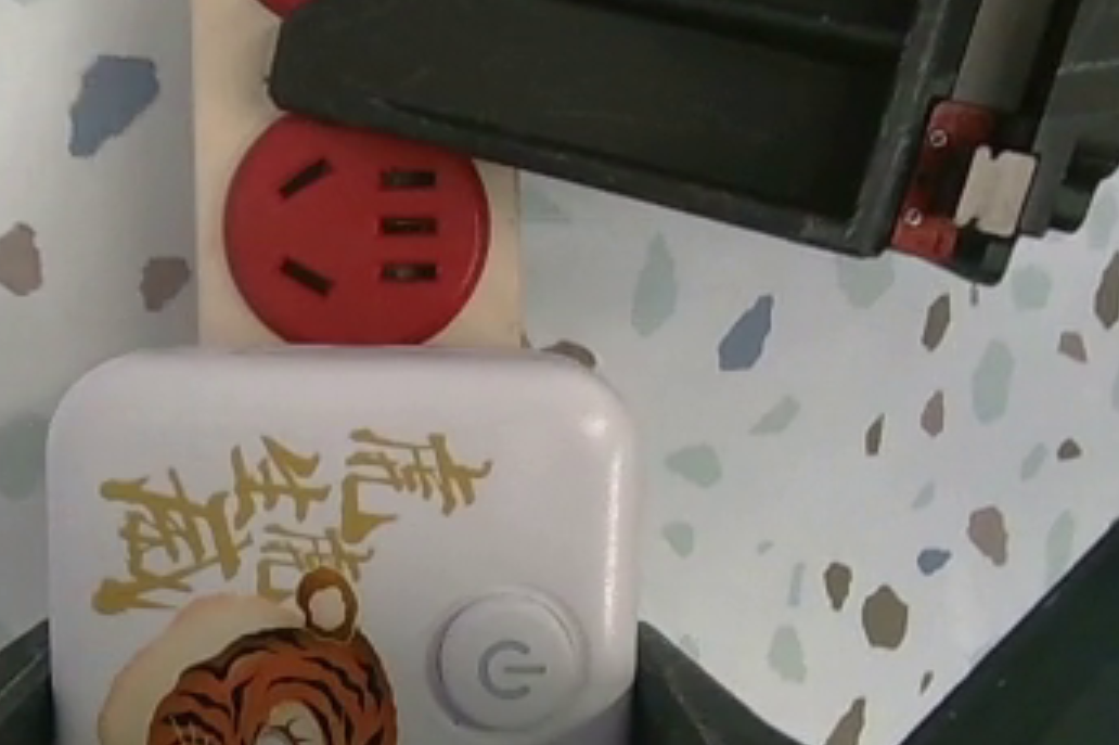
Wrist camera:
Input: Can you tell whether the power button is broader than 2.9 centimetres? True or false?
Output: False
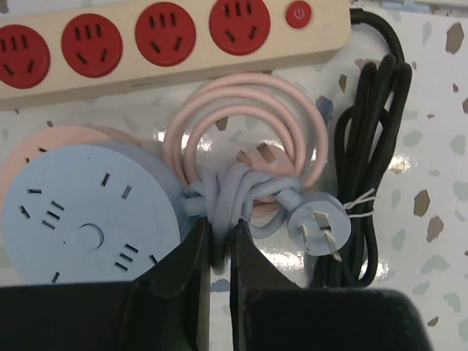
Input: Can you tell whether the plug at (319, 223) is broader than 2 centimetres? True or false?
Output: True
